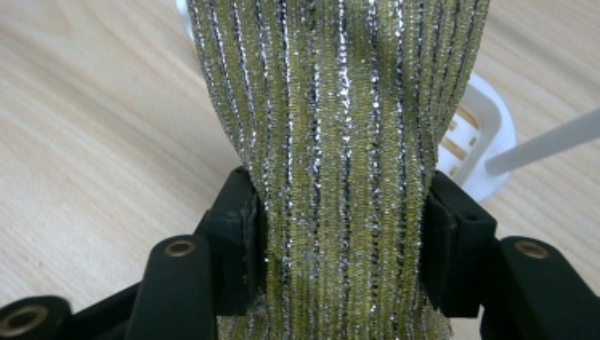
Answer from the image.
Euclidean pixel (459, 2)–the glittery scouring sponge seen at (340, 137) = 0.04 meters.
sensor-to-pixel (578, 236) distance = 0.16 meters.
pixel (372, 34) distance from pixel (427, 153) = 0.03 meters.
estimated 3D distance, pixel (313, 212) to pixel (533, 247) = 0.04 meters.
